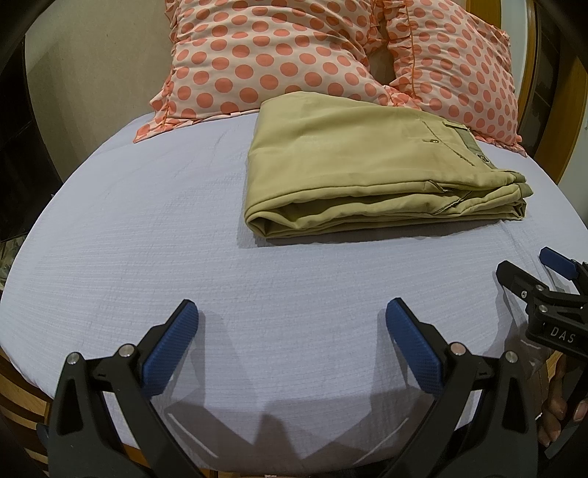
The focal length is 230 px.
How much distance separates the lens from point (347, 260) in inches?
5.55

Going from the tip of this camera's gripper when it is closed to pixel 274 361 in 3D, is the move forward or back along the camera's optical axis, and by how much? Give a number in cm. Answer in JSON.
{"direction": "back", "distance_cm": 2.9}

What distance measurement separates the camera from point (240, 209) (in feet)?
0.561

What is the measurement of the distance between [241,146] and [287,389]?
24.6cm

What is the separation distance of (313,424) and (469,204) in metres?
0.191

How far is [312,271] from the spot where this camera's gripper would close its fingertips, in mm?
21

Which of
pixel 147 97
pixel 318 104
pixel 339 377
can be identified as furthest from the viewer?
pixel 147 97

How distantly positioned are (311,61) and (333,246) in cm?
36.4

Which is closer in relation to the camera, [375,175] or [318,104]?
[375,175]

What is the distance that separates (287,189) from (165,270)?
0.096 m

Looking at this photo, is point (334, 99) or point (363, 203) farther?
point (334, 99)

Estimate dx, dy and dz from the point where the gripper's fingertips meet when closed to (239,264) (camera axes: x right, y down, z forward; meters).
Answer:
(-0.034, -0.021, 0.008)

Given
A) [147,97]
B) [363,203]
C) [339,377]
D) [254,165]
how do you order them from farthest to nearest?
[147,97], [254,165], [363,203], [339,377]

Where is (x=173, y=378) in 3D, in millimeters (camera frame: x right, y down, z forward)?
(-63, 72, 90)

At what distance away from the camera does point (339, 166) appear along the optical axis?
162mm

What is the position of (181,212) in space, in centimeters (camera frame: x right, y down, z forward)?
(-9.1, -2.4, 16.9)

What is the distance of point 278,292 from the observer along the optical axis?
127 mm

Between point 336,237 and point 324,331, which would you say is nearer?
point 324,331

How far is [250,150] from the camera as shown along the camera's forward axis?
19.7 cm

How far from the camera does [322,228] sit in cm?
14.9

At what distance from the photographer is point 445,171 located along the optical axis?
0.500 ft

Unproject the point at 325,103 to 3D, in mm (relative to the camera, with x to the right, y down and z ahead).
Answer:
(43, -182, 257)

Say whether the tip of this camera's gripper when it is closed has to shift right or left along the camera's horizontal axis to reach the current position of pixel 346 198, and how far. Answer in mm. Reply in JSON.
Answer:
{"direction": "right", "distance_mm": 35}

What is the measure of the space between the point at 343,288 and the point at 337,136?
0.156 metres

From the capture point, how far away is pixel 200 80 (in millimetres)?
296

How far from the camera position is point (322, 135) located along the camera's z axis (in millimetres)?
210

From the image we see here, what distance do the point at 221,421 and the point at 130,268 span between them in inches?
4.71
